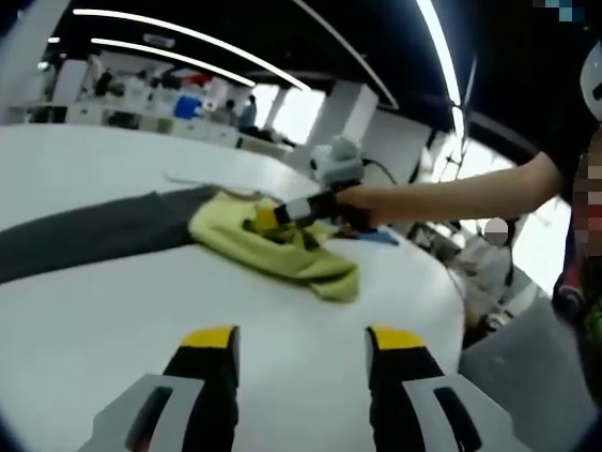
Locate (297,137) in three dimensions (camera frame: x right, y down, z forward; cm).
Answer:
(-7.5, -207.2, 506.0)

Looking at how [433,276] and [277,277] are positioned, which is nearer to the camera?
[277,277]

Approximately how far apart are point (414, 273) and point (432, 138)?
0.801m

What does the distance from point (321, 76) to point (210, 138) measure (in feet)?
11.484

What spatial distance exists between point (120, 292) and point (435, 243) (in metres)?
2.372

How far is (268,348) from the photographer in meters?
0.173

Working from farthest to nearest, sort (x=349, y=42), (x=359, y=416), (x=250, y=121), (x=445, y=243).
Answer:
(x=250, y=121), (x=349, y=42), (x=445, y=243), (x=359, y=416)

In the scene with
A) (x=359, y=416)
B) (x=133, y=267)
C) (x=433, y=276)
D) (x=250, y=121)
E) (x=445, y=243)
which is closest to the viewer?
(x=359, y=416)

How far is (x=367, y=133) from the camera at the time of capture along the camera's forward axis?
14.935 feet

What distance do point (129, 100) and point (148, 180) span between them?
198.5 cm

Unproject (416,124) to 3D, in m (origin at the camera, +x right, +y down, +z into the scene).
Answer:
(2.467, -2.180, 4.071)

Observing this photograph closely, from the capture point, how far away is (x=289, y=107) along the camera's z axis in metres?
5.233

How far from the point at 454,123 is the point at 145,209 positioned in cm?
472.5

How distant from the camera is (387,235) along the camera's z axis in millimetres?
705

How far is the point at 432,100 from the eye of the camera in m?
3.195

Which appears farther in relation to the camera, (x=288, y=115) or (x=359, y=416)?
(x=288, y=115)

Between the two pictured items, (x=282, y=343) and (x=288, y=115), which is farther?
(x=288, y=115)

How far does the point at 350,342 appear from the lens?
216mm

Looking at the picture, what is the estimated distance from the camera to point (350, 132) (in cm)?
414.6

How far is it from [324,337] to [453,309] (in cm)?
36.6

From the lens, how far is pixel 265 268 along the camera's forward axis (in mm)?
266

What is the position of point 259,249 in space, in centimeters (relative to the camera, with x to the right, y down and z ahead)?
(-5.0, 2.8, 27.0)

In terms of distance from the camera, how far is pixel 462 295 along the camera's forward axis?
498mm
